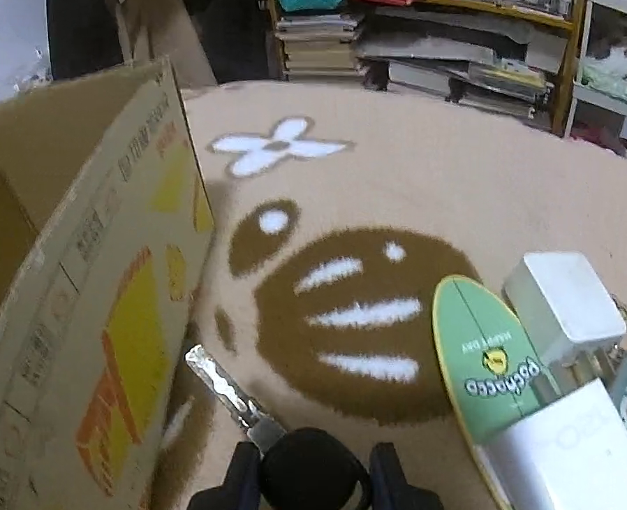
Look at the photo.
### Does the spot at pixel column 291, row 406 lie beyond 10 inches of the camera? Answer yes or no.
No

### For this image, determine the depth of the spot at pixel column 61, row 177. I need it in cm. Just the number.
23.3

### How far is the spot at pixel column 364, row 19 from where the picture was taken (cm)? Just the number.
92.9

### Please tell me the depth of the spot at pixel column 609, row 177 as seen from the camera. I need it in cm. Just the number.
28.9

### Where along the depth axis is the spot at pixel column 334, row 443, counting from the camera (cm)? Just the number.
11.0

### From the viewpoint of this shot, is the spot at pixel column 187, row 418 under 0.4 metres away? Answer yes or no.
Yes

